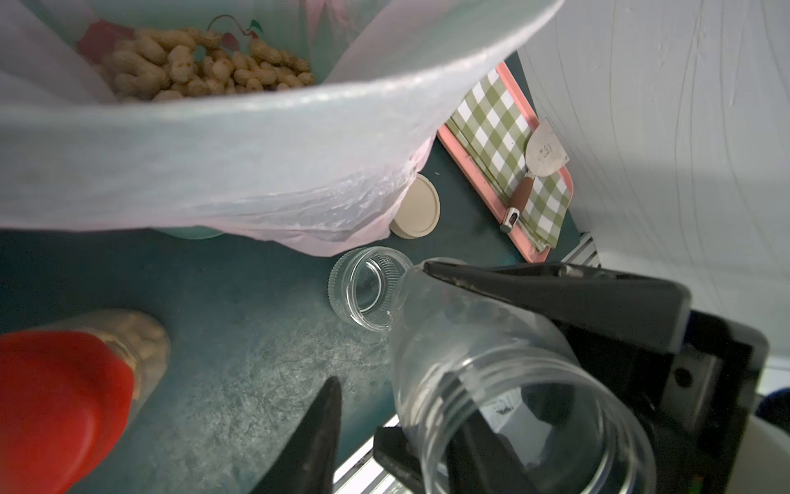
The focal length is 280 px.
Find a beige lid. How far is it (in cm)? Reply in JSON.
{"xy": [414, 209], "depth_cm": 35.2}
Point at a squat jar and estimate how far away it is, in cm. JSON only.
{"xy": [368, 291], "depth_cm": 32.3}
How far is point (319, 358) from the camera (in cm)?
29.3
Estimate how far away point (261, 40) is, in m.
0.219
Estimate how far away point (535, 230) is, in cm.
48.5
